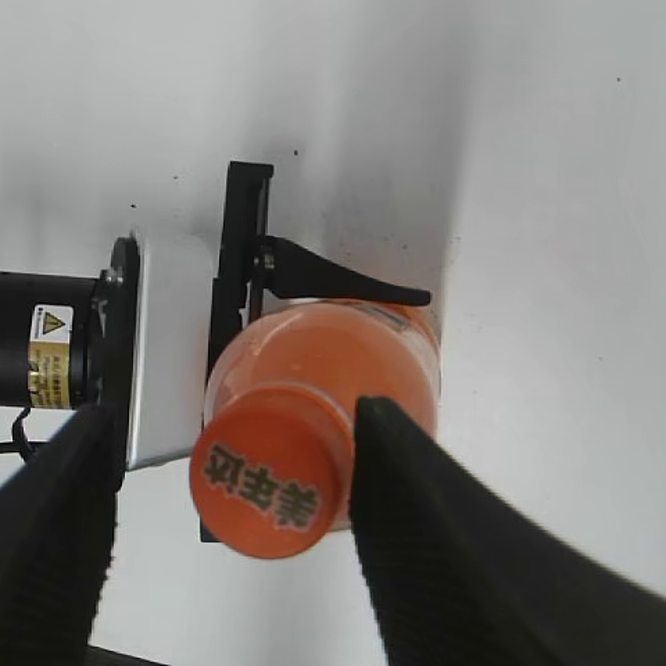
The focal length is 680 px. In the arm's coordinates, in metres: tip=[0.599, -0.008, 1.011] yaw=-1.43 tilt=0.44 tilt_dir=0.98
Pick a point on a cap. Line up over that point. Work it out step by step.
Cap: at (271, 471)
Spot straight below the gripper: (236, 450)
Gap right in the picture ≈ 0.007 m
Gap up in the picture ≈ -0.003 m
Picture right, in the arm's axes = (cos(yaw), sin(yaw)) = (cos(-1.43), sin(-1.43)) = (0.140, -0.990)
Picture up, in the arm's axes = (-sin(yaw), cos(yaw)) = (0.990, 0.140)
Move = gap right × picture right + gap up × picture up = 0.007 × (0.140, -0.990) + (-0.003) × (0.990, 0.140) = (-0.002, -0.007) m
Goal = tip + move = (0.599, -0.008) + (-0.002, -0.007) = (0.597, -0.015) m
Distance to move = √((-0.002)² + (-0.007)²) = 0.007 m
Lined up to begin with (within 0.02 m)? 0.007 < 0.02, so yes
